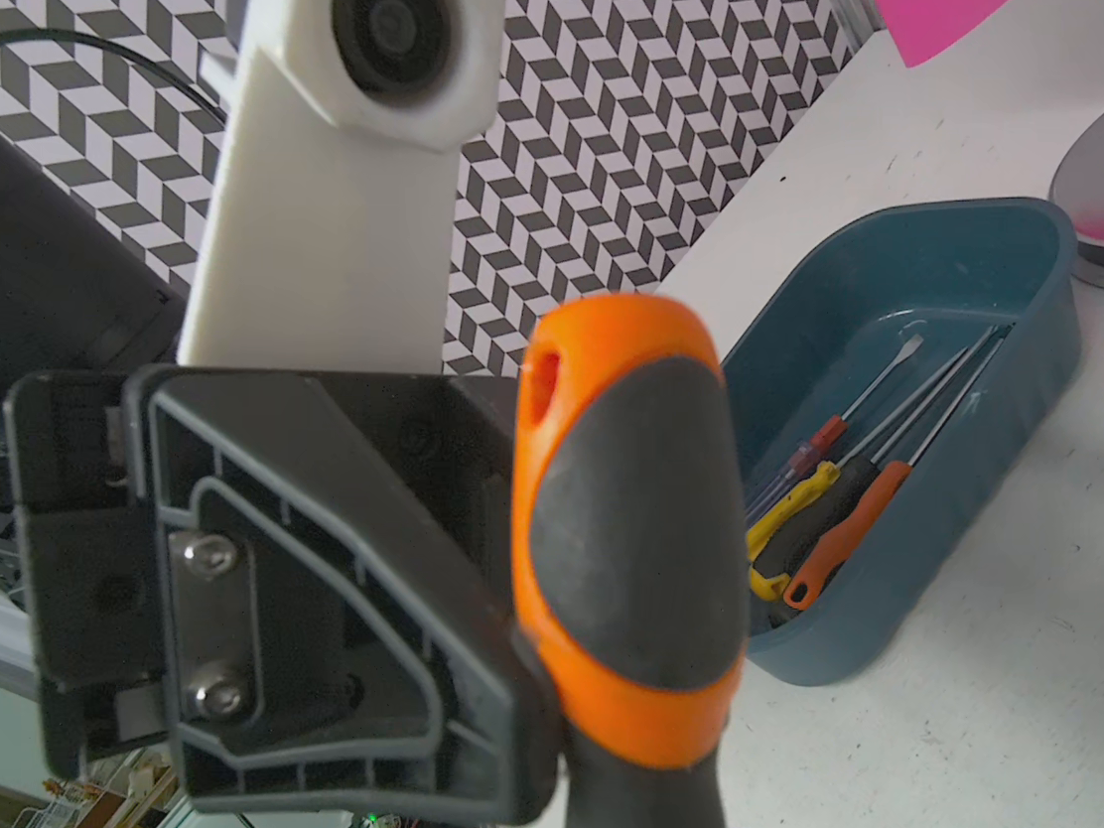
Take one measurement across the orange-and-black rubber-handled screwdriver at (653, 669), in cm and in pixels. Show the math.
Physical size ≈ 1.8 cm
Edges: (549, 673), (741, 666)
Size in pixels = √((741 − 549)² + (673 − 666)²) = 192 px
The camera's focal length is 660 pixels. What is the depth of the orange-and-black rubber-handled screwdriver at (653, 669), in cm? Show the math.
Depth = focal length × physical size / size in pixels = 660 × 1.8 / 192 = 6.2 cm
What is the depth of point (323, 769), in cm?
9.6
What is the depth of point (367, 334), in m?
0.13
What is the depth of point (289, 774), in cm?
10.0
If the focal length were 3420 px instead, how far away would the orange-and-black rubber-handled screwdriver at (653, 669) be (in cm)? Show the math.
Depth = focal length × physical size / size in pixels = 3420 × 1.8 / 192 = 32.1 cm
